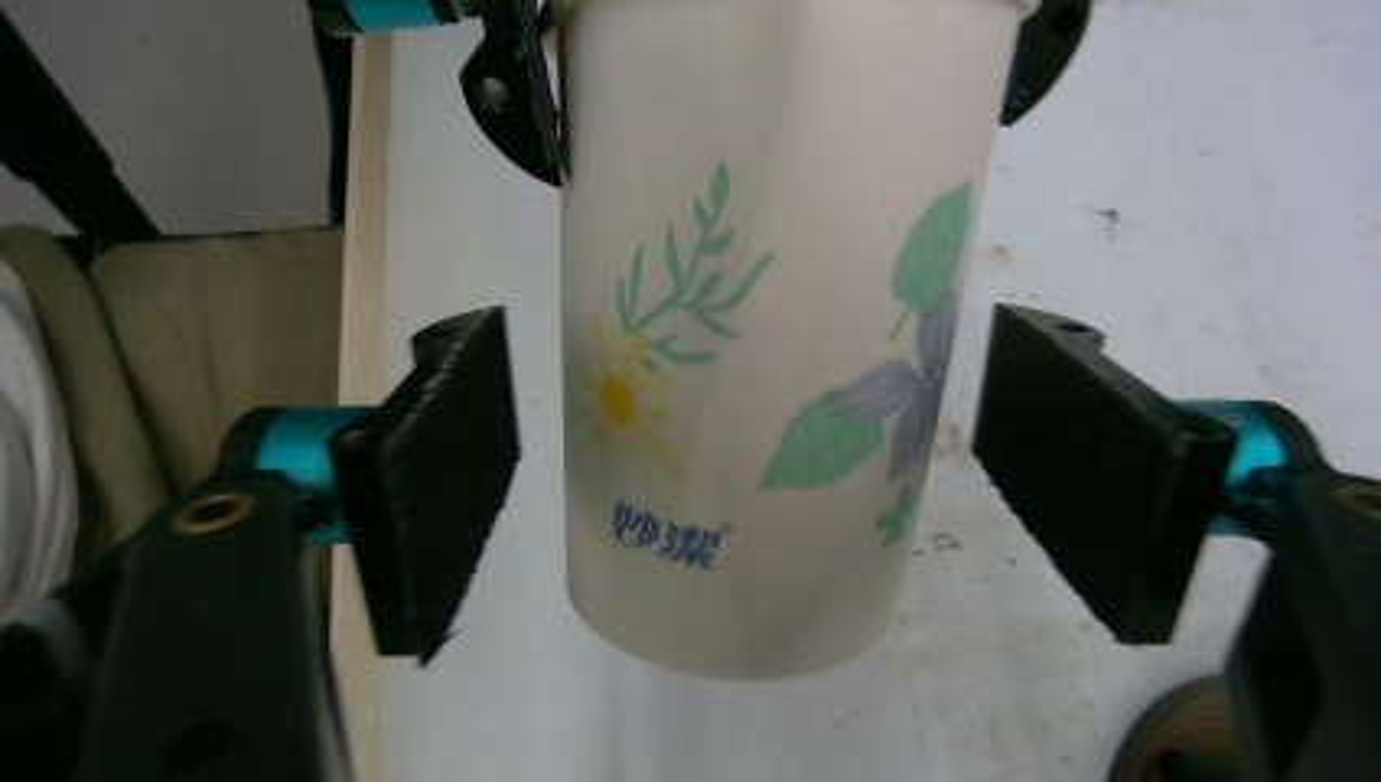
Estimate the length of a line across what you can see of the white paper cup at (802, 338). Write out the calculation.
True span ≈ 4.6 cm
Edges: (565, 338), (949, 338)
Span in the image = 949 − 565 = 384 px
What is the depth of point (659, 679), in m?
0.190
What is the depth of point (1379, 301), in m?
0.260
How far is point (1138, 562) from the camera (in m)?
0.070
